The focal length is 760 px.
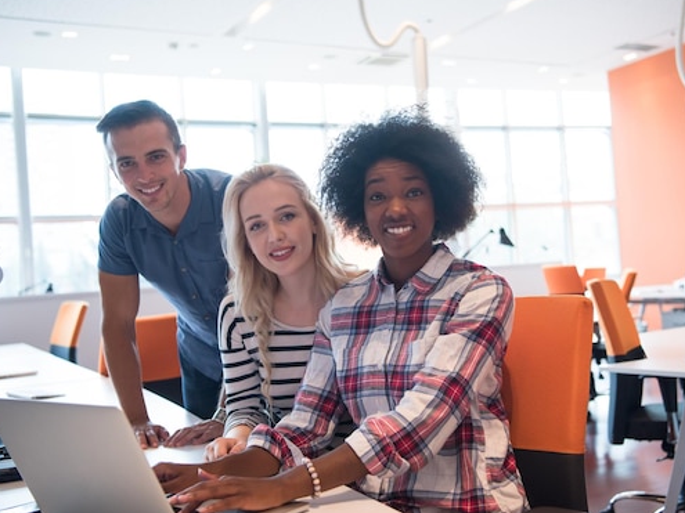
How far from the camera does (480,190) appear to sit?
1844mm

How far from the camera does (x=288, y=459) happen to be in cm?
150

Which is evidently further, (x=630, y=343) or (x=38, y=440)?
(x=630, y=343)

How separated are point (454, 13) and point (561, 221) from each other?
5.62 meters

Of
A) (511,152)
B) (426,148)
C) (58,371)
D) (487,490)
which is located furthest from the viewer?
(511,152)

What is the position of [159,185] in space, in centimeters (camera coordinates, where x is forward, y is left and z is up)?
(230, 55, 21)

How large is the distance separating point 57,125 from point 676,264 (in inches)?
301

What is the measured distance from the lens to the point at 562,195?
12.0 metres

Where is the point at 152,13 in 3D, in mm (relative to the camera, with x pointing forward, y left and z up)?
(6719, 1665, 2142)

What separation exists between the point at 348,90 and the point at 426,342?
9427 mm

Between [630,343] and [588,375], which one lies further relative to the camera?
[630,343]

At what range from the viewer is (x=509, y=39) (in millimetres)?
8313

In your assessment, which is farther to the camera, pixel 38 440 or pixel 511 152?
pixel 511 152

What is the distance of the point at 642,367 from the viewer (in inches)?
105

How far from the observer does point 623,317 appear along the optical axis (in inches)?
127

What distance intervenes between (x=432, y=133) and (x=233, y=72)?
25.7 ft

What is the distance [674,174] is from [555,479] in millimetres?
8793

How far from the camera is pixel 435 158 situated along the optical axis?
168 centimetres

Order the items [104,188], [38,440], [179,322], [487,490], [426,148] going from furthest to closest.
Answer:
[104,188] > [179,322] > [426,148] > [487,490] > [38,440]

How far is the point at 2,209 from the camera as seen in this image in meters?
8.64

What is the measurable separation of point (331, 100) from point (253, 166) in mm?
8722

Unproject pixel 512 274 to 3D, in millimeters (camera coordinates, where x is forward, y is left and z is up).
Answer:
(10482, -2363, -250)

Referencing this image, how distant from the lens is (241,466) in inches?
55.7
